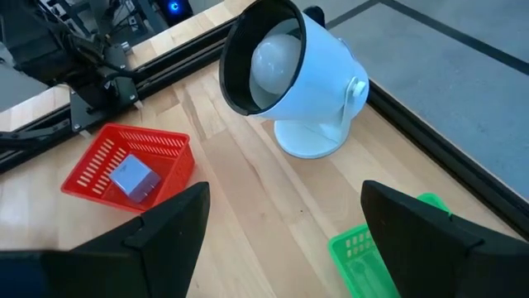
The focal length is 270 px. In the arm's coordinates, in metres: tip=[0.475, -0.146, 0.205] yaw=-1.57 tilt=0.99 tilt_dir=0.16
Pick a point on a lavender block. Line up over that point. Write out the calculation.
Lavender block: at (132, 179)
Spot straight below the gripper: (319, 280)
Offset right in the image ≈ -0.238 m
Offset up in the image ≈ 0.126 m
Image right, in the arm's axes = (cos(yaw), sin(yaw)) = (cos(-1.57), sin(-1.57)) = (0.001, -1.000)
Image up, in the arm's axes = (-sin(yaw), cos(yaw)) = (1.000, 0.001)
Move = offset right * image right + offset up * image up = -0.238 * (0.001, -1.000) + 0.126 * (1.000, 0.001) = (0.126, 0.238) m
Goal = tip + move = (0.475, -0.146) + (0.126, 0.238) = (0.601, 0.092) m
Length of the move = sqrt(0.126^2 + 0.238^2) = 0.269 m
Lined up before moving (within 0.02 m)? 0.269 >= 0.02, so no
